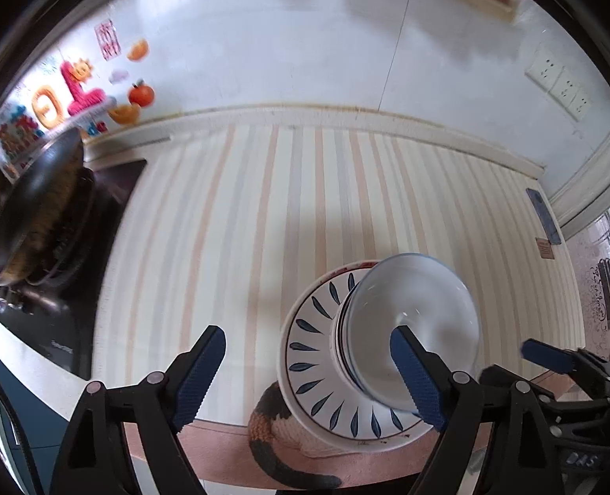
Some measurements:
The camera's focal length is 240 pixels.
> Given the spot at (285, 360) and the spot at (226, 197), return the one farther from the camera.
the spot at (226, 197)
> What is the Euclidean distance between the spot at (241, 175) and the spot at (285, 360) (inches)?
about 10 inches
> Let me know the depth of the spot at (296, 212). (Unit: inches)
about 12 inches
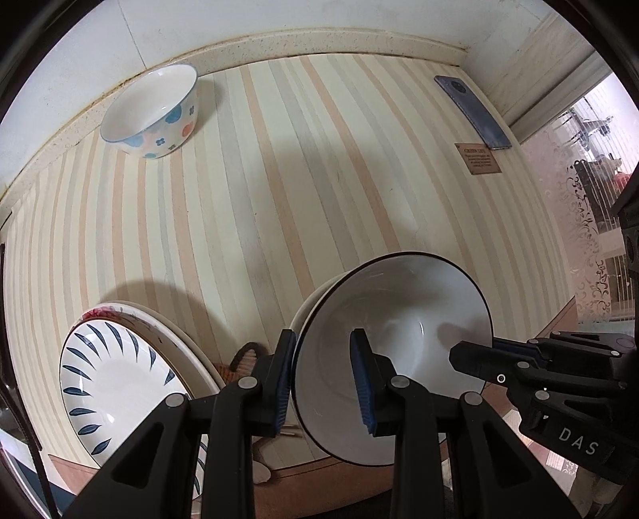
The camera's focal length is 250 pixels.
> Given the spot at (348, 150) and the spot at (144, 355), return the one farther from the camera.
the spot at (348, 150)
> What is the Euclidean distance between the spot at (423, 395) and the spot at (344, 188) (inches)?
about 7 inches
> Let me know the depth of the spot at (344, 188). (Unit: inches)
about 8 inches
